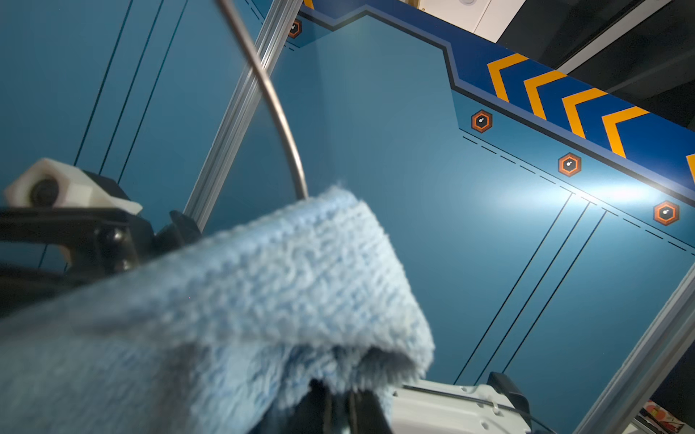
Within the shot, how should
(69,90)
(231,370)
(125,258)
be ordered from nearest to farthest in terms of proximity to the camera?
(231,370), (125,258), (69,90)

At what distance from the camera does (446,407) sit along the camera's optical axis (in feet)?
0.686

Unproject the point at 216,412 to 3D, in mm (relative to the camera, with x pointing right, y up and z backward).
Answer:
(-31, -47, -61)

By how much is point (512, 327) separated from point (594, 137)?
1.384 ft

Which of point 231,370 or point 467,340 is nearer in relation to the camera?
point 231,370

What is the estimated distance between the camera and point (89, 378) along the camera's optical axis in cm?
6.3

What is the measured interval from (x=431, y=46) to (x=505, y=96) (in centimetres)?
19.7

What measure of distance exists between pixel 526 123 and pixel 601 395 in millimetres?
577

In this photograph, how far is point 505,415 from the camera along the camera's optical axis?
21.3 centimetres

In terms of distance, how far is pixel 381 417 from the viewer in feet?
0.208

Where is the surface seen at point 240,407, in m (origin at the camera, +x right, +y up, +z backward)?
(-0.026, -0.048, -0.063)

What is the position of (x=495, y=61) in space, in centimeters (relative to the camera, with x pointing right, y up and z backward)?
(34.6, 31.4, -53.8)

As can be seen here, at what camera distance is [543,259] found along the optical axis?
535 mm

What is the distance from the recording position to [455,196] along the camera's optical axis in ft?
1.827

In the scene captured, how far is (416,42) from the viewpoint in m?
0.559

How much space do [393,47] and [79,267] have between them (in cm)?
64.6

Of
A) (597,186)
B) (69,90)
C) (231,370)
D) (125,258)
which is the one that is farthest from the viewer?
(597,186)

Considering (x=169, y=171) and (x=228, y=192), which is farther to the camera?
(x=228, y=192)

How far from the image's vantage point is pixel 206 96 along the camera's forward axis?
0.538 metres

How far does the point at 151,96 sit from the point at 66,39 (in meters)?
0.126

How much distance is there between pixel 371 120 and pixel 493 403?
520 millimetres

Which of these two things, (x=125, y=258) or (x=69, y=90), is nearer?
(x=125, y=258)

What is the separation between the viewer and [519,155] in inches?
21.08
